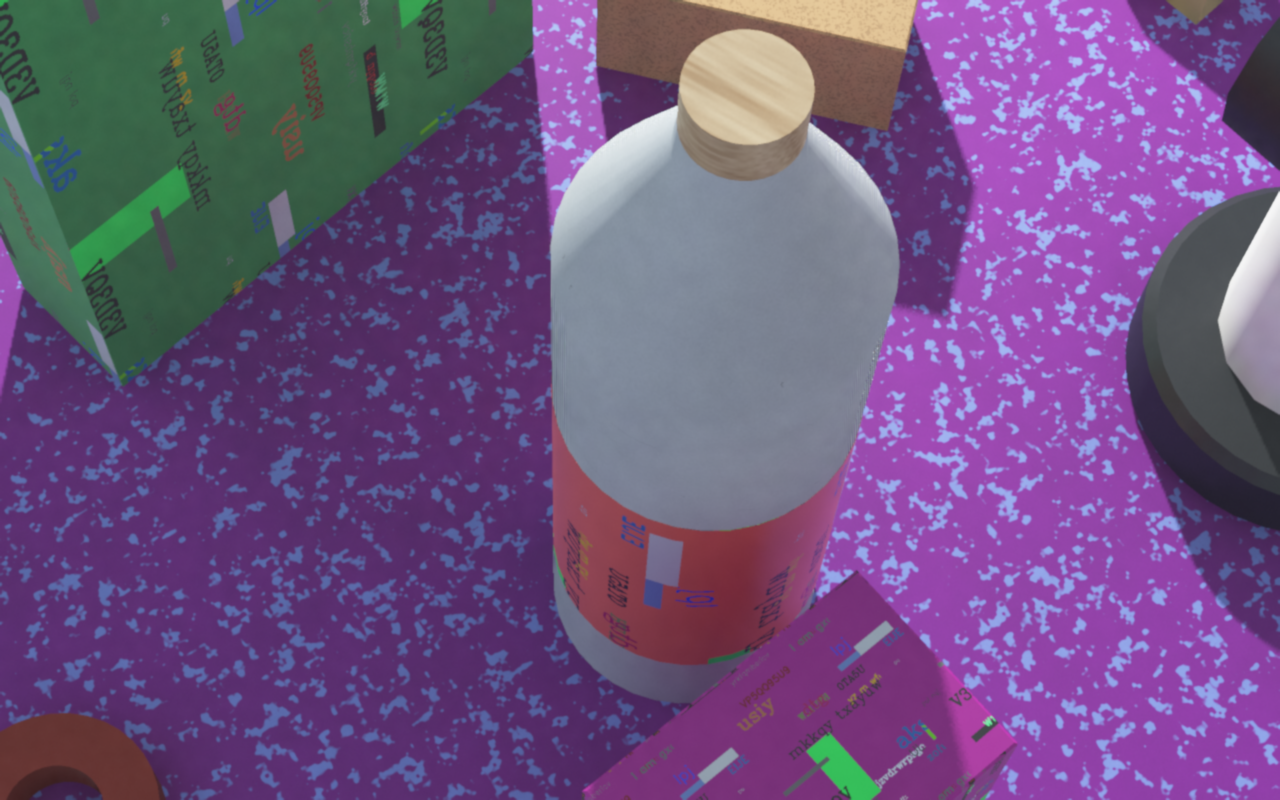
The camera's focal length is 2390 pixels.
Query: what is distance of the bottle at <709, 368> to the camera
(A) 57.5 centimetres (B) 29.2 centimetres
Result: (A) 57.5 centimetres
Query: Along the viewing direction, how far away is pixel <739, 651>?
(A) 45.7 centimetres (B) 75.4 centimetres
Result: (B) 75.4 centimetres
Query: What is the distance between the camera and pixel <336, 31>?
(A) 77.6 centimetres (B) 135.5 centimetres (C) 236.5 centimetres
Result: (A) 77.6 centimetres
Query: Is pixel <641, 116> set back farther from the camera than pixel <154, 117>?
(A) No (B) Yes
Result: (B) Yes
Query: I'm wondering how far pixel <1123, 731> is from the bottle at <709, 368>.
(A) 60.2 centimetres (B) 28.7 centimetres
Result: (B) 28.7 centimetres
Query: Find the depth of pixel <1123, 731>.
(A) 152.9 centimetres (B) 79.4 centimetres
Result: (B) 79.4 centimetres
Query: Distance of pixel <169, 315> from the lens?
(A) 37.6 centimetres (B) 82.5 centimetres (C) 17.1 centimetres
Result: (B) 82.5 centimetres
